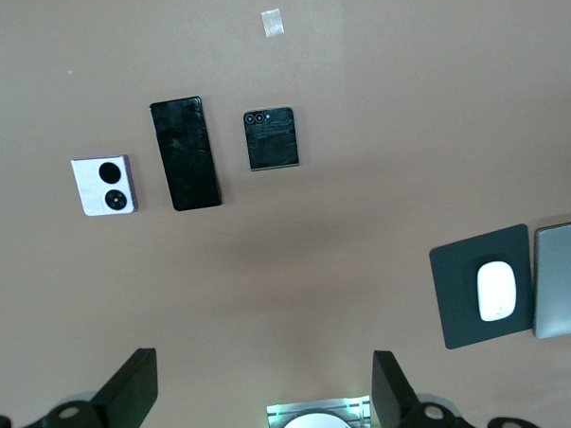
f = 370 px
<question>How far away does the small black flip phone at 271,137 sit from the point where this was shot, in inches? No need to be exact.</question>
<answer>21 inches</answer>
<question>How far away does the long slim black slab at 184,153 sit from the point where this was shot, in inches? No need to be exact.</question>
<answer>21 inches</answer>
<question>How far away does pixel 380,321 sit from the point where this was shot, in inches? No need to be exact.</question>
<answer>25 inches</answer>
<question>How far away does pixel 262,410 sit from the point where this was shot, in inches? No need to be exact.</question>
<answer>27 inches</answer>
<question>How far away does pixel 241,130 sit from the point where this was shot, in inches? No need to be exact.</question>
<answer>21 inches</answer>
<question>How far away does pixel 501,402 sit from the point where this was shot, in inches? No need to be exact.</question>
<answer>27 inches</answer>
